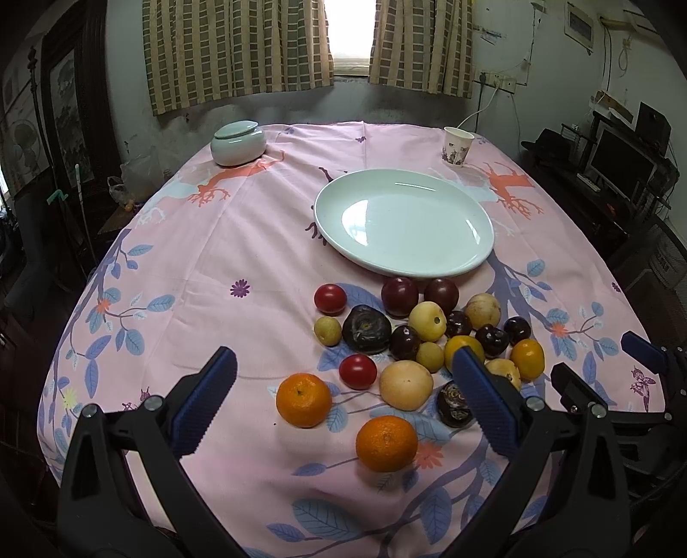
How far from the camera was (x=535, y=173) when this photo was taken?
1.005 metres

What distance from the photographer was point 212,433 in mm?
179

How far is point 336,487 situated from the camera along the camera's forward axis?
14.8 centimetres

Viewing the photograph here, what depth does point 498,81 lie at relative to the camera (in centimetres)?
89.4

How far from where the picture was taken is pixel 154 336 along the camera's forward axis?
0.242 m

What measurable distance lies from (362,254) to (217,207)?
0.905 feet

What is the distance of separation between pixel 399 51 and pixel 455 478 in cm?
126.0

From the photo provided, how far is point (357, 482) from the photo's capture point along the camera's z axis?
15.2cm

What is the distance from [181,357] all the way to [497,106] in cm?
154.9

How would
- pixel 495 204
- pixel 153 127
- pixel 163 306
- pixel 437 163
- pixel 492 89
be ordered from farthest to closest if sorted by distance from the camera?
1. pixel 153 127
2. pixel 492 89
3. pixel 437 163
4. pixel 495 204
5. pixel 163 306

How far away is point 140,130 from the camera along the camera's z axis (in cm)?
100.5

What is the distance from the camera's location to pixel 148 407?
0.058 meters

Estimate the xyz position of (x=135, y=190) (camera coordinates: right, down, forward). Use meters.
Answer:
(-0.933, -0.368, 0.866)

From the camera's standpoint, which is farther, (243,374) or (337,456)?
(243,374)

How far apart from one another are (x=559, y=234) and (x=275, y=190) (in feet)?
1.742

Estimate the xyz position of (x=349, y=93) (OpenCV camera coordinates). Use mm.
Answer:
(28, -830, 1022)

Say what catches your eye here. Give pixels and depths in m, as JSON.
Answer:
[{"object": "pale round fruit", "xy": [406, 385], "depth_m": 0.193}, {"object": "lidded white bowl", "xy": [237, 142], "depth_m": 0.509}, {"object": "paper cup", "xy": [457, 145], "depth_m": 0.495}, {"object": "empty white plate", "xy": [403, 221], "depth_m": 0.379}]

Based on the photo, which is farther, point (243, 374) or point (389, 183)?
point (389, 183)
